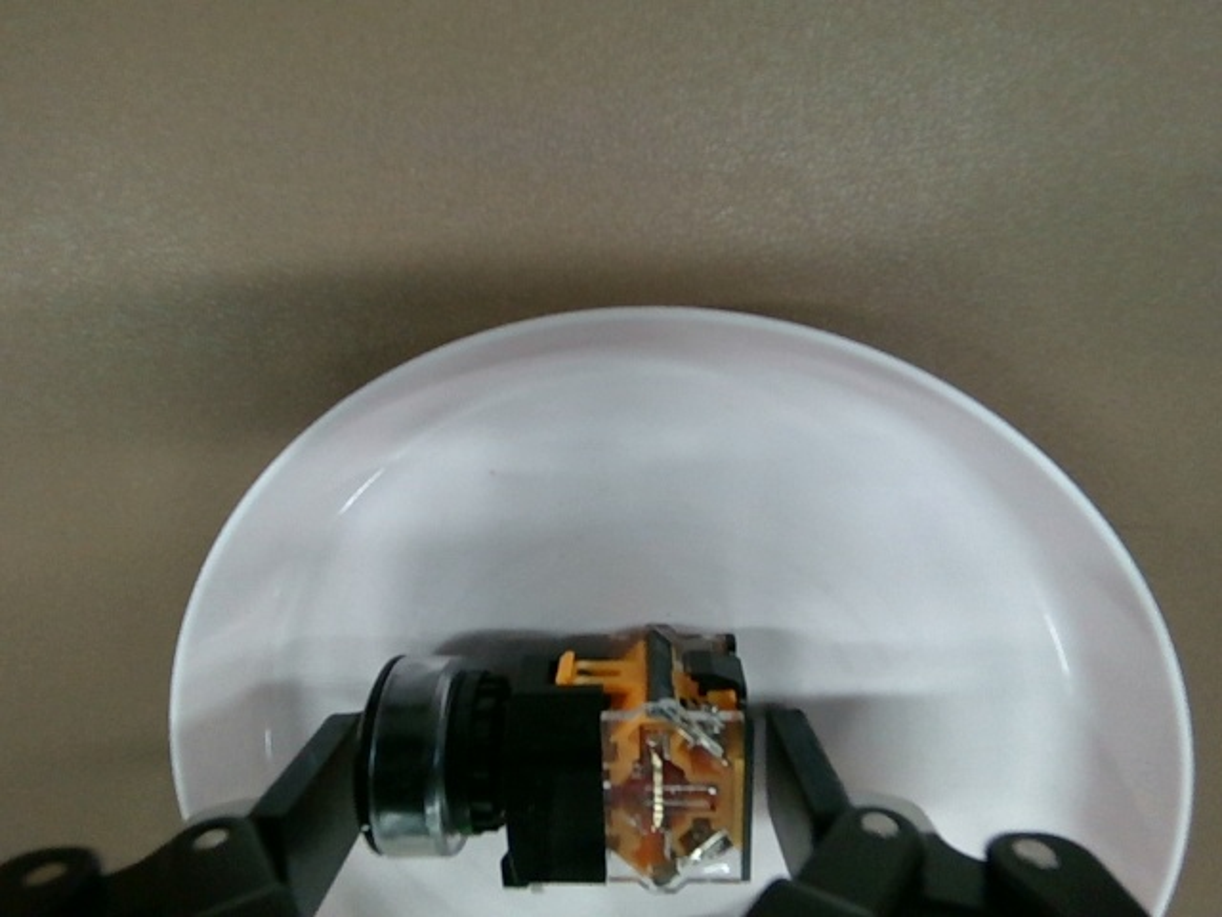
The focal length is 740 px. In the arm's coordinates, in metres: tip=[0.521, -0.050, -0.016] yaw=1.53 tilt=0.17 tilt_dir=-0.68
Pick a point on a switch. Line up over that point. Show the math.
Switch: at (573, 763)
Spot straight below the gripper: (566, 730)
Error right in the picture ≈ 0.006 m
Error up in the picture ≈ 0.015 m (measured in the arm's xy plane; from this camera angle, the point appears below the landing spot)
Picture right, in the arm's axes = (cos(yaw), sin(yaw)) = (cos(1.53), sin(1.53)) = (0.041, 0.999)
Picture up, in the arm's axes = (-sin(yaw), cos(yaw)) = (-0.999, 0.041)
Move = error right × picture right + error up × picture up = 0.006 × (0.041, 0.999) + 0.015 × (-0.999, 0.041) = (-0.015, 0.007) m
Goal = tip + move = (0.521, -0.050) + (-0.015, 0.007) = (0.506, -0.043) m
Length of the move = √((-0.015)² + 0.007²) = 0.017 m
Lined up to begin with (within 0.02 m)? 0.017 < 0.02, so yes
